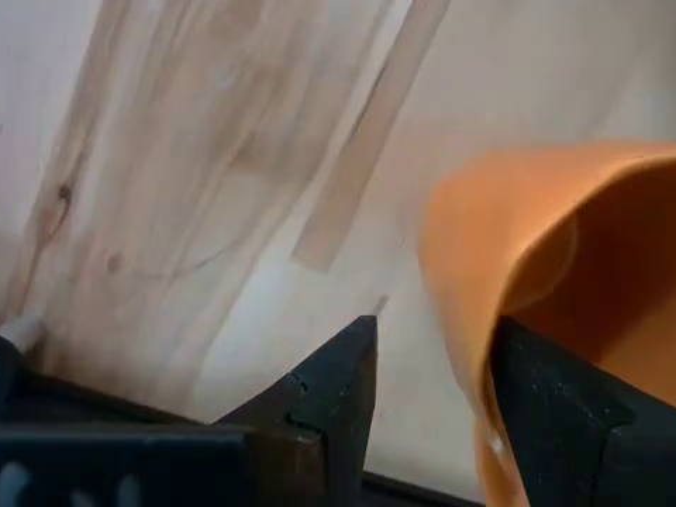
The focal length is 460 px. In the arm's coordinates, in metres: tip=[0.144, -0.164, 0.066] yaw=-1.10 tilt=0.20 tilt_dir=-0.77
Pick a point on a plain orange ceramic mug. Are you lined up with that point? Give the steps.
Plain orange ceramic mug: pixel (647, 247)
Spot straight below the gripper: (386, 248)
Gap right in the image: about 0.077 m
Gap up in the image: about 0.012 m
Image right, in the arm's axes = (cos(yaw), sin(yaw)) = (cos(-1.10), sin(-1.10)) = (0.454, -0.891)
Image up, in the arm's axes = (-sin(yaw), cos(yaw)) = (0.891, 0.454)
Move = gap right * image right + gap up * image up = 0.077 * (0.454, -0.891) + 0.012 * (0.891, 0.454) = (0.046, -0.063) m
Goal = tip + move = (0.144, -0.164) + (0.046, -0.063) = (0.190, -0.227) m
Distance to move = sqrt(0.046^2 + (-0.063)^2) = 0.078 m
Lined up (within 0.02 m)? 0.078 >= 0.02, so no
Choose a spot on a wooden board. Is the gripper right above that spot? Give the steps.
Wooden board: pixel (203, 147)
Spot straight below the gripper: (386, 248)
Gap right in the image: about -0.066 m
Gap up in the image: about 0.042 m
Image right, in the arm's axes = (cos(yaw), sin(yaw)) = (cos(-1.10), sin(-1.10)) = (0.454, -0.891)
Image up, in the arm's axes = (-sin(yaw), cos(yaw)) = (0.891, 0.454)
Move = gap right * image right + gap up * image up = -0.066 * (0.454, -0.891) + 0.042 * (0.891, 0.454) = (0.007, 0.078) m
Goal = tip + move = (0.144, -0.164) + (0.007, 0.078) = (0.151, -0.086) m
Distance to move = sqrt(0.007^2 + 0.078^2) = 0.078 m
Lined up (within 0.02 m)? 0.078 >= 0.02, so no
